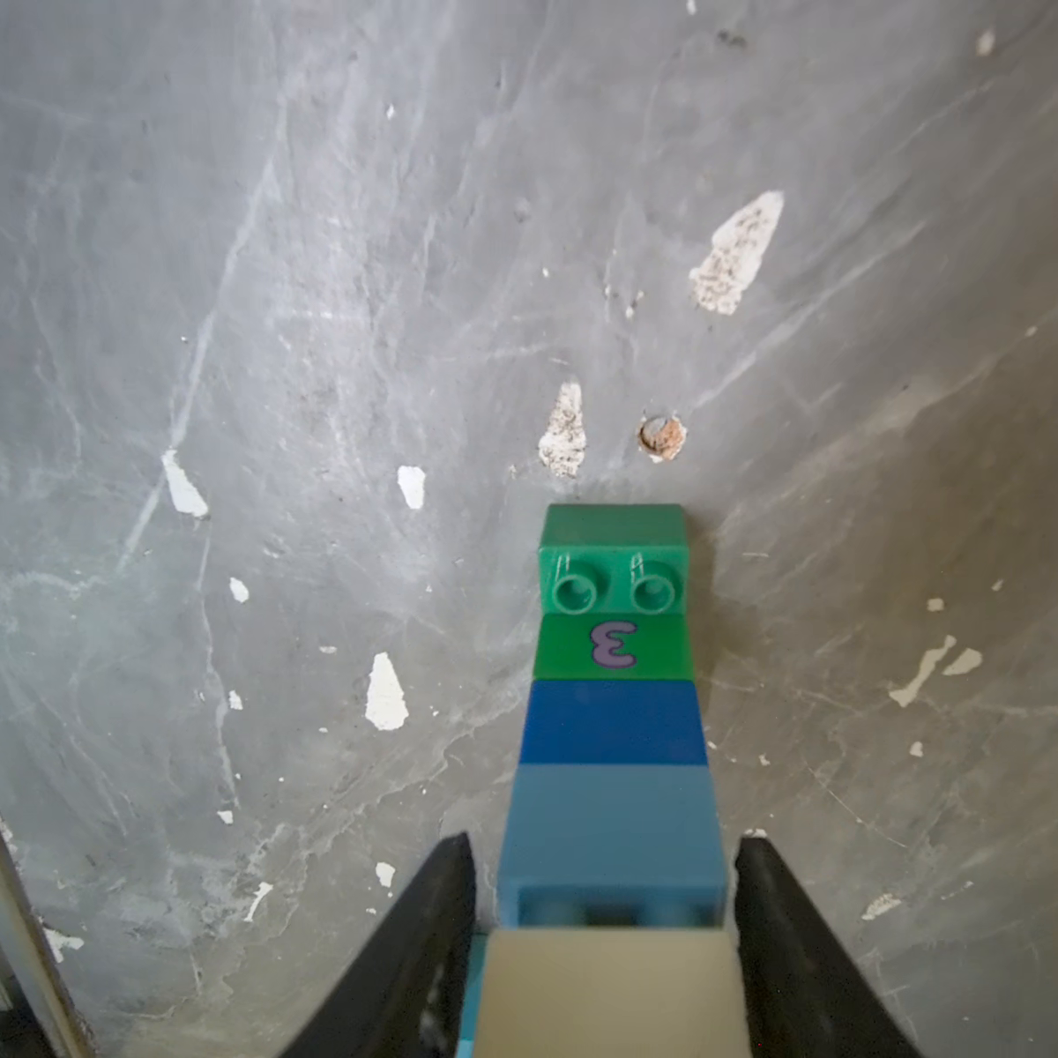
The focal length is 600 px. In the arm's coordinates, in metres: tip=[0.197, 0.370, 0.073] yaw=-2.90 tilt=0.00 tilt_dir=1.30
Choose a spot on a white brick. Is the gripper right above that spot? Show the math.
White brick: at (607, 990)
Where the gripper would land: (596, 618)
Offset right in the picture ≈ 0.001 m
Offset up in the picture ≈ 0.015 m, ignoring height (the point only appears below the landing spot because of the viewpoint)
Picture right, in the arm's axes = (cos(yaw), sin(yaw)) = (cos(-2.90), sin(-2.90)) = (-0.971, -0.239)
Picture up, in the arm's axes = (-sin(yaw), cos(yaw)) = (0.239, -0.971)
Move = offset right * picture right + offset up * picture up = 0.001 * (-0.971, -0.239) + 0.015 * (0.239, -0.971) = (0.003, -0.015) m
Target = tip + move = (0.197, 0.370) + (0.003, -0.015) = (0.200, 0.355) m
Length of the move = sqrt(0.003^2 + (-0.015)^2) = 0.015 m
Lined up (within 0.02 m)? 0.015 < 0.02, so yes
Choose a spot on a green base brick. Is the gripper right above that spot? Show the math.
Green base brick: at (614, 558)
Where the gripper would land: (596, 618)
Offset right in the picture ≈ 0.003 m
Offset up in the picture ≈ 0.029 m
Picture right, in the arm's axes = (cos(yaw), sin(yaw)) = (cos(-2.90), sin(-2.90)) = (-0.971, -0.239)
Picture up, in the arm's axes = (-sin(yaw), cos(yaw)) = (0.239, -0.971)
Move = offset right * picture right + offset up * picture up = 0.003 * (-0.971, -0.239) + 0.029 * (0.239, -0.971) = (0.004, -0.029) m
Target = tip + move = (0.197, 0.370) + (0.004, -0.029) = (0.201, 0.341) m
Length of the move = sqrt(0.004^2 + (-0.029)^2) = 0.029 m
Lined up (within 0.02 m)? 0.029 >= 0.02, so no
